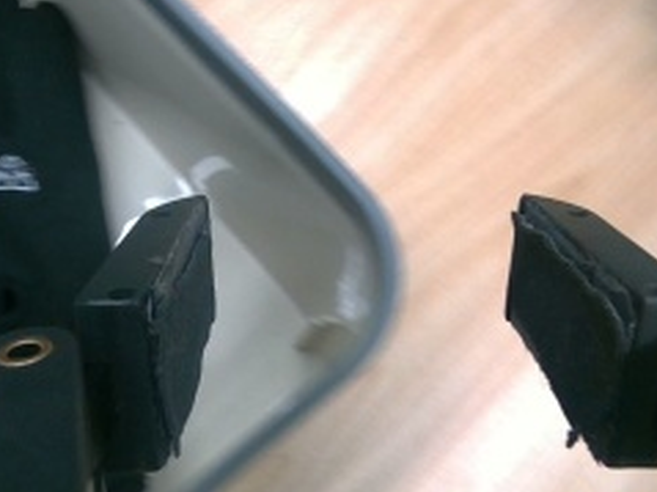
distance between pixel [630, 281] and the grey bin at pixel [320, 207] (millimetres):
116
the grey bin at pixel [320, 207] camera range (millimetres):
184
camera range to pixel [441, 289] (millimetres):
257
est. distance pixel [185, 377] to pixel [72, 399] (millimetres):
25
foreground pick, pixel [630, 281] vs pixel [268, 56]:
pixel [630, 281]
